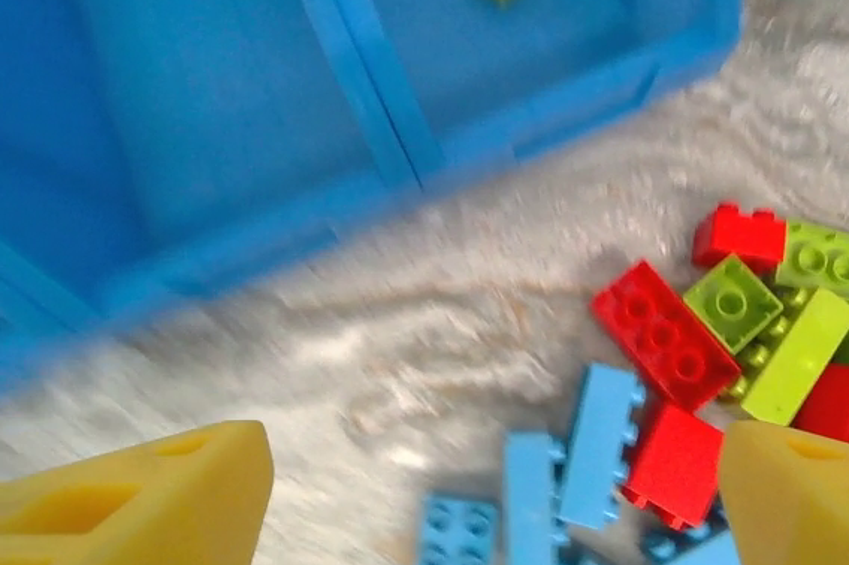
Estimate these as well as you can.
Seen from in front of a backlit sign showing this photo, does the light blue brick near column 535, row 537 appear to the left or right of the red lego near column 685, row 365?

Left.

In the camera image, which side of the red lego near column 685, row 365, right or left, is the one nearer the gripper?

Left.

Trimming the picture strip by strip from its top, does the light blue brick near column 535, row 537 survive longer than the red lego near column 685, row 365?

Yes.

